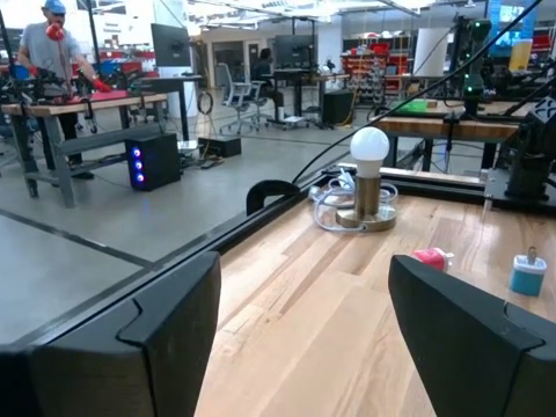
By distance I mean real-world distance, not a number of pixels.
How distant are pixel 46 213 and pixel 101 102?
956mm

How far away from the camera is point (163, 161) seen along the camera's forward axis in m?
3.345

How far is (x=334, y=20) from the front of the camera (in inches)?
176.08

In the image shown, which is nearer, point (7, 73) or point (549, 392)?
point (549, 392)

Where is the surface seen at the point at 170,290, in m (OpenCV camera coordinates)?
(-0.023, 0.017, 0.078)

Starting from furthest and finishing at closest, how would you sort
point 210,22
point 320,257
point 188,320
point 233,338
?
point 210,22
point 320,257
point 233,338
point 188,320

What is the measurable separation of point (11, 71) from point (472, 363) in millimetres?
3481

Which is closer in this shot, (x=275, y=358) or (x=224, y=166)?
(x=275, y=358)

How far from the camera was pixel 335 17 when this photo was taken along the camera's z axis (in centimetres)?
446.3

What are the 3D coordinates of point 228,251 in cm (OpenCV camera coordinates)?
(-7.1, 6.2, 53.8)

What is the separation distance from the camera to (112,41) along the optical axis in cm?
424.3

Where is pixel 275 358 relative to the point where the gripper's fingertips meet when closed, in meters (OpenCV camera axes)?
(-0.011, 0.115, 0.227)

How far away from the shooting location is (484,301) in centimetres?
7.6

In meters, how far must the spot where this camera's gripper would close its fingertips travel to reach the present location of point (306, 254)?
0.416

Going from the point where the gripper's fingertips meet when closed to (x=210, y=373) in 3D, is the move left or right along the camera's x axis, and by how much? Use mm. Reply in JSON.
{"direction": "left", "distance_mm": 67}

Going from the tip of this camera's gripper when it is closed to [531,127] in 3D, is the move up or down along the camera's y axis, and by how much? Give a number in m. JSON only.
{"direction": "up", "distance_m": 0.148}

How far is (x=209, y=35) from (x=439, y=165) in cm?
363.4

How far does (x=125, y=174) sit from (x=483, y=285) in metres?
3.713

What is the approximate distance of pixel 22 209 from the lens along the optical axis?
288.1cm

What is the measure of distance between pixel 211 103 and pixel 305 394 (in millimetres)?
4687

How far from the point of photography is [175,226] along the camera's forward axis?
2488mm

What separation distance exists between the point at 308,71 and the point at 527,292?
454.2cm

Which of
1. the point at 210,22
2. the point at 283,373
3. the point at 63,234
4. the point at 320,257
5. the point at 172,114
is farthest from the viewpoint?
the point at 210,22

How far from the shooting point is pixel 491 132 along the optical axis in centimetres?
121.1

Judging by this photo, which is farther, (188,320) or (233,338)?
(233,338)

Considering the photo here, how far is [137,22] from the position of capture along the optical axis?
431.3 centimetres

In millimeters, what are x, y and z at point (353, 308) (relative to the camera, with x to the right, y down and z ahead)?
(81, 108, 404)
